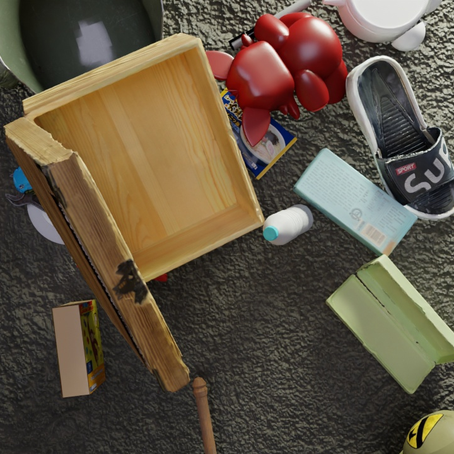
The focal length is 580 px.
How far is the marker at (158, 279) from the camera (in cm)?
89.4
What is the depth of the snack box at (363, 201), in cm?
86.1
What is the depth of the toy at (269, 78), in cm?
83.0
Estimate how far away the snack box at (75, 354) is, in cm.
85.6
